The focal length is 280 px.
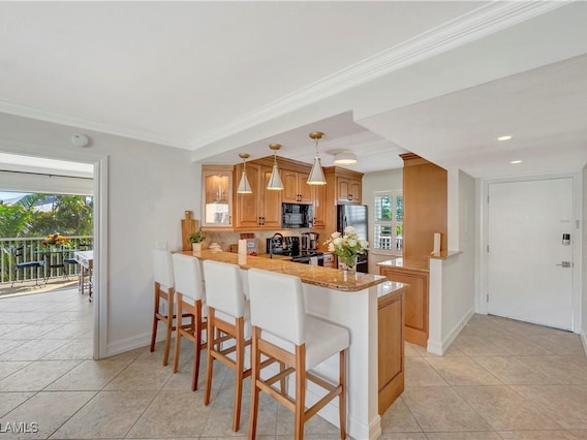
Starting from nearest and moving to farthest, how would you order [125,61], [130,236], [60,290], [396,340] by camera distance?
[125,61], [396,340], [130,236], [60,290]

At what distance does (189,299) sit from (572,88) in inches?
120

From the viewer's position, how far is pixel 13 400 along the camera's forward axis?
7.42 ft

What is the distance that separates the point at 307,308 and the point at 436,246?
6.63ft

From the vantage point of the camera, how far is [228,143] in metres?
2.98

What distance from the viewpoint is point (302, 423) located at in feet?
5.11

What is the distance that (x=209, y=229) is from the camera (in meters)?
3.80

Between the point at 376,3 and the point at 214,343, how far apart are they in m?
2.51

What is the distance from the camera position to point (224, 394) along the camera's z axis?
7.66ft

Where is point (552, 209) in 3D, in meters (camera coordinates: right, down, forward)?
(3.53, -0.15, 3.70)

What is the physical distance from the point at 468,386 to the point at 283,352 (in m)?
1.86

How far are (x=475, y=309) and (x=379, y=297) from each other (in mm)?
3389

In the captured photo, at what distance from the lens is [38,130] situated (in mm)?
2626

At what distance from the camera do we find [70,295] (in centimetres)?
539

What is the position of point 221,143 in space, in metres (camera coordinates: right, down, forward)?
(-0.80, -0.87, 3.11)

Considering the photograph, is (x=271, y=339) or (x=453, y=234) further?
(x=453, y=234)

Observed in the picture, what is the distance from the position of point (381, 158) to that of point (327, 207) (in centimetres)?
146

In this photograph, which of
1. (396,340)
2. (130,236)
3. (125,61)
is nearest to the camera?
(125,61)

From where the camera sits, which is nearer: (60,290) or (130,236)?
(130,236)

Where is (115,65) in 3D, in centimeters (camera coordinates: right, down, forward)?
(-115, -100, 180)

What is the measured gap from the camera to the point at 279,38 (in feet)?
4.93

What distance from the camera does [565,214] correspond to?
360 centimetres

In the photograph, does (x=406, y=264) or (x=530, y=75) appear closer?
(x=530, y=75)
